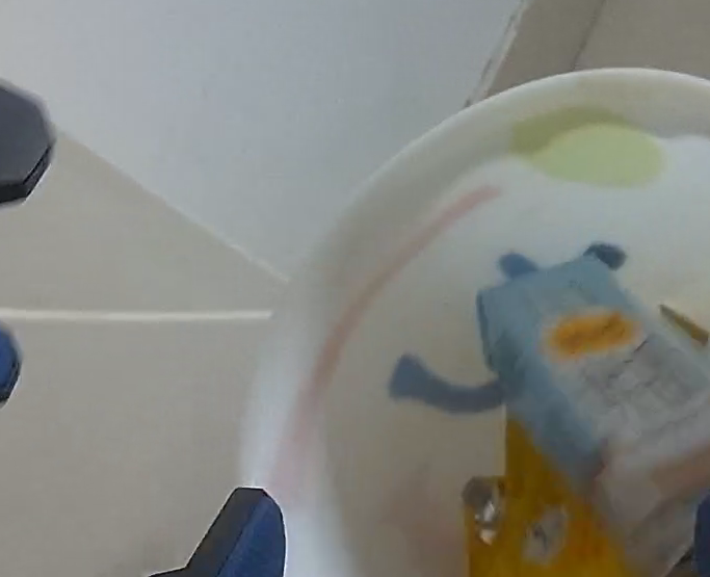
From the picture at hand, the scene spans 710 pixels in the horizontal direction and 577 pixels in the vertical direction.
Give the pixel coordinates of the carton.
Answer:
(597, 381)

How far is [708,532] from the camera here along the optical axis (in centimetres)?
9.5

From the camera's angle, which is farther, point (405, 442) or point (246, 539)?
point (405, 442)

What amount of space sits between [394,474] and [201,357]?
10.4 centimetres

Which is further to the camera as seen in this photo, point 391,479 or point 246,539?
point 391,479

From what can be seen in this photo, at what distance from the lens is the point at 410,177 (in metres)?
0.23

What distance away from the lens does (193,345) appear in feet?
0.95

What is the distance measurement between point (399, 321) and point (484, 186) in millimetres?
55

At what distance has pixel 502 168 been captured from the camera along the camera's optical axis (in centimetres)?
23.3

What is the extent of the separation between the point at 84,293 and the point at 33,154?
17.8 centimetres

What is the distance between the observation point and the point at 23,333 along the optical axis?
0.24m

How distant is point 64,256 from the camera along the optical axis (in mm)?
247

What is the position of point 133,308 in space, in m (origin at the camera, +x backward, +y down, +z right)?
(-0.268, 0.008, -0.088)

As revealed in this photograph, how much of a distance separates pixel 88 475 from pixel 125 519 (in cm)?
2.6

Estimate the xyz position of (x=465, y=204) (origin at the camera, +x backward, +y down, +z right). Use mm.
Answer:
(-238, -29, 38)

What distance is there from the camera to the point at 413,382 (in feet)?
0.80

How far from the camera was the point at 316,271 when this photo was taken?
0.24m
